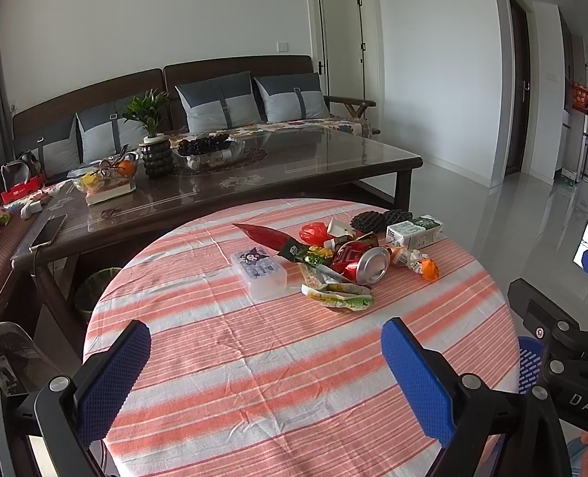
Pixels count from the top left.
From the viewpoint of this photo, the surface at (494, 340) is 0.3 m away.
Of the surface at (208, 85) and the surface at (414, 70), the one farther from the camera is the surface at (414, 70).
As the crow flies, the surface at (54, 134) to the surface at (478, 297) is 2.4 m.
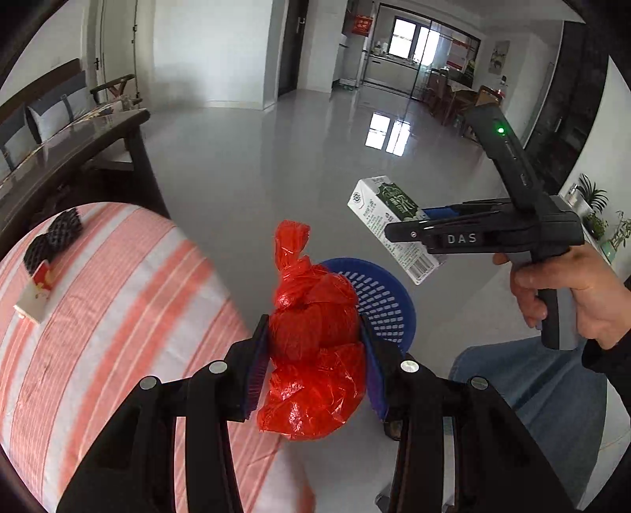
From the viewpoint of this photo, the surface at (376, 133) is 1.9 m away.
Of the surface at (197, 235) and the surface at (254, 199), the one farther from the camera is the surface at (254, 199).
As the crow flies, the surface at (356, 164) to the surface at (254, 199) is 0.7 m.
